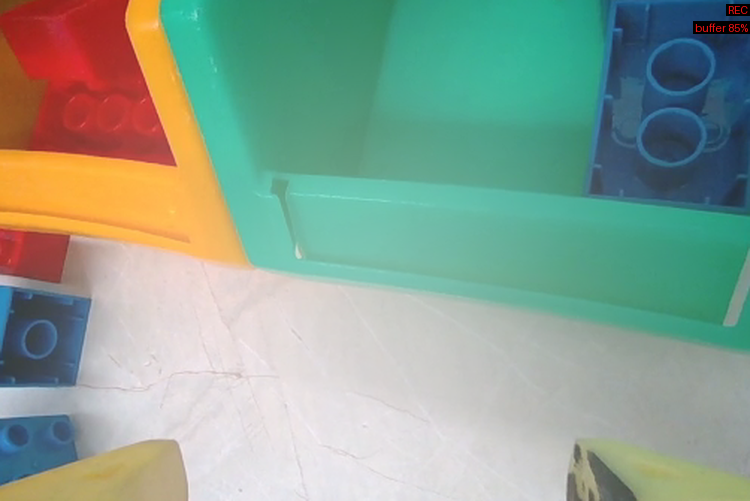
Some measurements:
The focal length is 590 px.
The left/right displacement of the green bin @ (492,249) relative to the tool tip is 23 millimetres right.
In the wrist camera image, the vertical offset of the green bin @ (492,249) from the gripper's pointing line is 21 millimetres up.
